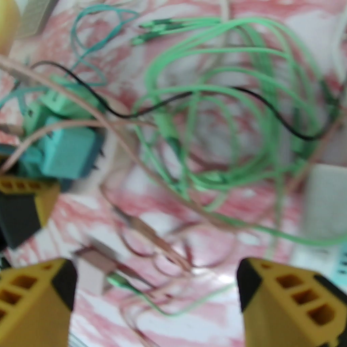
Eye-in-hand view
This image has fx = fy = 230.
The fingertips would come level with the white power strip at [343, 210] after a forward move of 0.016m.
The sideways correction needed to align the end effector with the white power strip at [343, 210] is 0.111m to the right.
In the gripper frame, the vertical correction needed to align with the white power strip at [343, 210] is 0.015m up.
